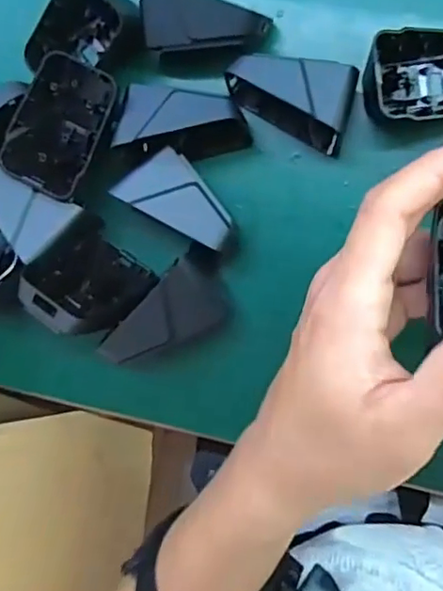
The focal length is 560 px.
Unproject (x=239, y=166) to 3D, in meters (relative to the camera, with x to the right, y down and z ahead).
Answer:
(0.010, -0.074, 0.308)

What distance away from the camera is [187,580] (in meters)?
0.273

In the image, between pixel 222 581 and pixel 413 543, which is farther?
pixel 413 543

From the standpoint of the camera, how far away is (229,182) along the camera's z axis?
0.310m

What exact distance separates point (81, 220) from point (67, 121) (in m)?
0.055

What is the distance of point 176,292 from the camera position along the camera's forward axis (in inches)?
11.35

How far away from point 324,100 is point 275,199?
7.1 cm

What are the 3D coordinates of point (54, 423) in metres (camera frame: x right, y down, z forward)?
(-0.096, 0.070, 0.367)

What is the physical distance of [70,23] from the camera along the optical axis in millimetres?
304

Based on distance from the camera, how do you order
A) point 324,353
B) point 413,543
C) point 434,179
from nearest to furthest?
point 434,179 < point 324,353 < point 413,543

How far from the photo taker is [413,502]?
1.260ft

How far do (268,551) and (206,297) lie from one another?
113 mm

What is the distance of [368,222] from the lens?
187 mm

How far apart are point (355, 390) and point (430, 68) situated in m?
0.186

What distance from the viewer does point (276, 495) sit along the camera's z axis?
0.779ft

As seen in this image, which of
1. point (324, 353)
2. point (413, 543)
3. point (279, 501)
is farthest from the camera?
point (413, 543)

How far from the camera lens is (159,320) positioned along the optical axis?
0.291 metres

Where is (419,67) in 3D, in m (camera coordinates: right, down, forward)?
(0.107, -0.123, 0.276)

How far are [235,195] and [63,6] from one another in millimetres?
140

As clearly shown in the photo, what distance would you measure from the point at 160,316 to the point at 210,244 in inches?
1.70

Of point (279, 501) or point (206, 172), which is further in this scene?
point (206, 172)

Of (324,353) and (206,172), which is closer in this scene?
(324,353)

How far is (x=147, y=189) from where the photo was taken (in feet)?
0.924
